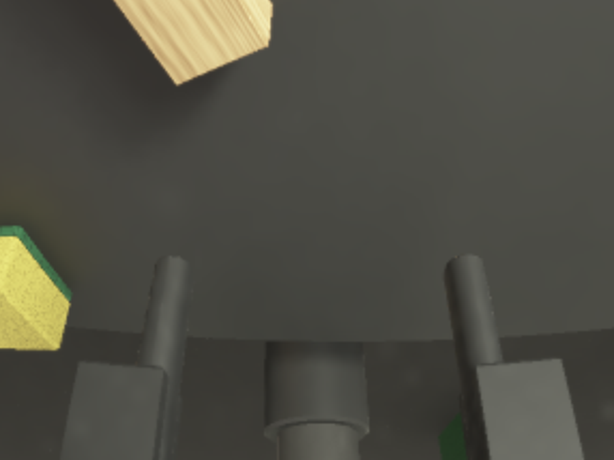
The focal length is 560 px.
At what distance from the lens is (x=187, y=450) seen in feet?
8.696

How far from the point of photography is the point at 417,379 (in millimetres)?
1945

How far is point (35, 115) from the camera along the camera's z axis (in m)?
0.208

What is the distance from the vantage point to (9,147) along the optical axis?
222 millimetres

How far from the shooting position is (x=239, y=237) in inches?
10.65

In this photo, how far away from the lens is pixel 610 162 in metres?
0.233
